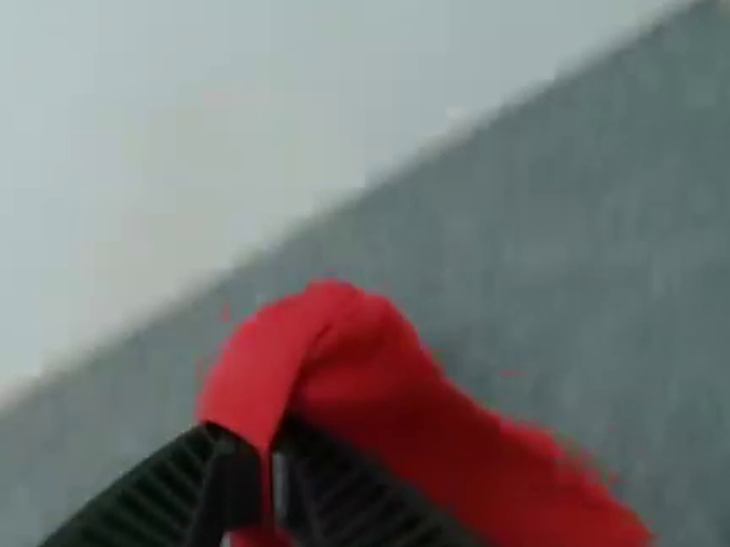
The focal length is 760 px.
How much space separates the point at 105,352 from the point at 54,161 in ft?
0.424

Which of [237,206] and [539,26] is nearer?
[237,206]

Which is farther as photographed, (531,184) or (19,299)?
(531,184)

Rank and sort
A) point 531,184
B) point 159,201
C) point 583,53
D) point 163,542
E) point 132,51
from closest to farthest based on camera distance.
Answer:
point 163,542 → point 132,51 → point 159,201 → point 531,184 → point 583,53

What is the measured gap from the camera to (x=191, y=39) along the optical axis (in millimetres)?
426

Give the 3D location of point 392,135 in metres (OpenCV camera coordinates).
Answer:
(0.020, -0.099, 0.553)

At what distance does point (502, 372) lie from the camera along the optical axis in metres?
0.436

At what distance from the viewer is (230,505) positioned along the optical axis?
0.385 feet

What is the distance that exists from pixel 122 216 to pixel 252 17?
5.55 inches

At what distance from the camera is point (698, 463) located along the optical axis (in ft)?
1.279

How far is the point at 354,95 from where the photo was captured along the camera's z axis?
513 mm

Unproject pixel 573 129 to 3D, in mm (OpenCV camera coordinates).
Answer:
(150, -104, 570)

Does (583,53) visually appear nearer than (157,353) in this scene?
No

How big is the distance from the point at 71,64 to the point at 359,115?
0.652 ft

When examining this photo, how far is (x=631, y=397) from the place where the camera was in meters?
0.418

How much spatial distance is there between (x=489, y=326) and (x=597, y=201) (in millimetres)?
127

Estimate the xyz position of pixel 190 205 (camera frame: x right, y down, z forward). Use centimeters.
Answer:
(-11.2, -4.4, 48.2)

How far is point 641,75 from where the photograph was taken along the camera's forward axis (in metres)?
0.600

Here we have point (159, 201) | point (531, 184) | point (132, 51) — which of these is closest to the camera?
point (132, 51)

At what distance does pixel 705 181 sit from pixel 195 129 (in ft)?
1.085

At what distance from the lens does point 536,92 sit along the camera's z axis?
0.603 m

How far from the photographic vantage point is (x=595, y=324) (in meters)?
0.452
